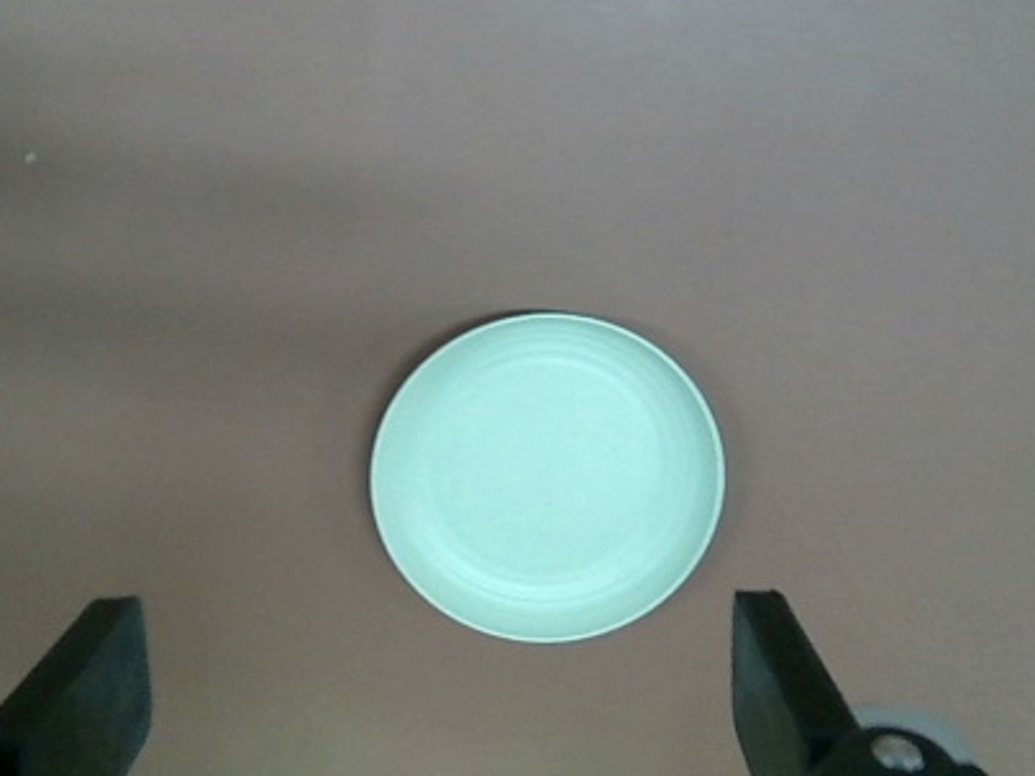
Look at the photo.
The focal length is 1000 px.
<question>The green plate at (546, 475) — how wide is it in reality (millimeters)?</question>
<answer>222</answer>
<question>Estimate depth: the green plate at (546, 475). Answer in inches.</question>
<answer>25.4</answer>
